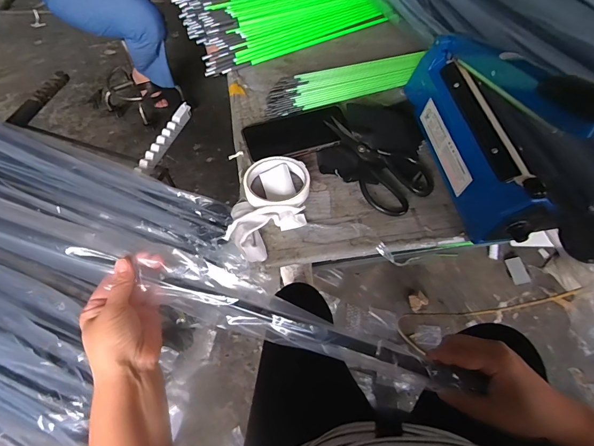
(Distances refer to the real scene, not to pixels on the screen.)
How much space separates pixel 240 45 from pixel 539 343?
3.866ft

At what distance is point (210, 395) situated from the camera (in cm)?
98.1

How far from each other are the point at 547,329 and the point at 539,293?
0.11m

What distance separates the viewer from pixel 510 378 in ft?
1.02

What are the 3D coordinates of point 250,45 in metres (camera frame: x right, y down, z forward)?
(-0.084, -0.323, 0.605)

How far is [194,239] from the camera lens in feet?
2.22

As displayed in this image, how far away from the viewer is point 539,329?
106.5 cm

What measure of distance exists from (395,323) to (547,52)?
83.4cm

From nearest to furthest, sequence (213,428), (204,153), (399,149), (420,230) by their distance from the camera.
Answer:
(420,230), (399,149), (213,428), (204,153)

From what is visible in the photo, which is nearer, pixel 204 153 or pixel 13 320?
pixel 13 320

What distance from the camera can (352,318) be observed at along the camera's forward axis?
1.12 m

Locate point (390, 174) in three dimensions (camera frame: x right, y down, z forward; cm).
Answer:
(12.9, -6.7, 46.9)

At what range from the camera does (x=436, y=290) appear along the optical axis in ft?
3.80

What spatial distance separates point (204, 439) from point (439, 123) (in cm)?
100.1

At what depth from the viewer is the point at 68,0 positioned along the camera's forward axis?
103.3 cm

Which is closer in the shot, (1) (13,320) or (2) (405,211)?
(2) (405,211)

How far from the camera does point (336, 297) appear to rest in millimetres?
1145

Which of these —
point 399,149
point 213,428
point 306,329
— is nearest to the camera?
point 306,329

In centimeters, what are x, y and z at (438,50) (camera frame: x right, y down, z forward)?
(20.1, -24.6, 48.6)

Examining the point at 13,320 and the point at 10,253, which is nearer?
the point at 13,320

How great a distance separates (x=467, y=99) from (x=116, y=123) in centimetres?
156.7

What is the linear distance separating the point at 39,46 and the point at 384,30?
2010 millimetres

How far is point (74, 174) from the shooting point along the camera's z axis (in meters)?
0.75
